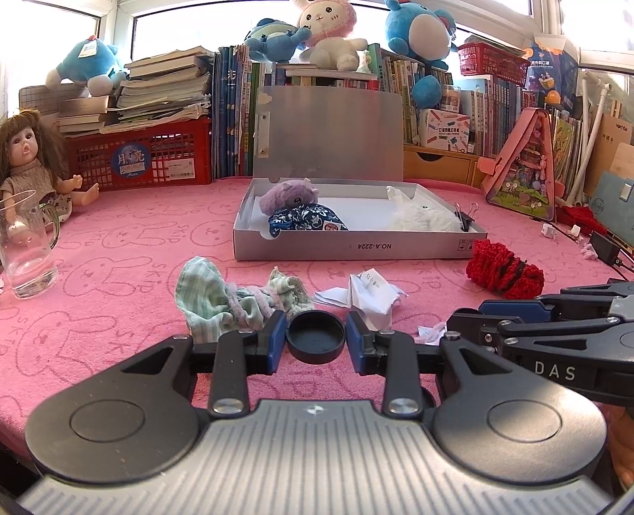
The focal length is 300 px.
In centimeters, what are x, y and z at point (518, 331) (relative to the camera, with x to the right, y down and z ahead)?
(9.7, 3.9, 11.5)

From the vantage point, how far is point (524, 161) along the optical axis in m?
0.512

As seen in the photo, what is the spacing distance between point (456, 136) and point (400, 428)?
2.364 feet

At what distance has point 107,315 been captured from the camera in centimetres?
20.5

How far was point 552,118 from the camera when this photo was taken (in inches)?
22.53

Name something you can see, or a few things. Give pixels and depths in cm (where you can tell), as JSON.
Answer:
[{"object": "green checked cloth", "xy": [233, 300], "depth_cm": 18.1}, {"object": "folded white paper", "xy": [371, 294], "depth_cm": 21.0}, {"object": "glass mug", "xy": [25, 245]}, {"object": "pink triangular case", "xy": [523, 170], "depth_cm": 52.2}, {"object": "red crate", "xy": [138, 159], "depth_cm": 53.6}, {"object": "black round cap", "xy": [316, 336], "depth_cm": 15.1}]

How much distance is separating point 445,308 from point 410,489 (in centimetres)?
23.3

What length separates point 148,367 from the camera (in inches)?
3.03

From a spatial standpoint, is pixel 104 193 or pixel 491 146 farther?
pixel 491 146

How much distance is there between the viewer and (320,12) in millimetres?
548

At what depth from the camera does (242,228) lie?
13.02 inches

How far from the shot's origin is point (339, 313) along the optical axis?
0.234 metres

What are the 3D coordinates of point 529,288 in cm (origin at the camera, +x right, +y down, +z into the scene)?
(20.7, 3.8, 23.3)

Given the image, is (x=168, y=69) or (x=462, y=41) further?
(x=462, y=41)

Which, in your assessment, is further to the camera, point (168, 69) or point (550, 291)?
point (168, 69)

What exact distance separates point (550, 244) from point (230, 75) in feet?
2.246

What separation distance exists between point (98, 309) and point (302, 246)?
0.692 ft

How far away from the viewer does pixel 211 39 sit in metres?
0.643
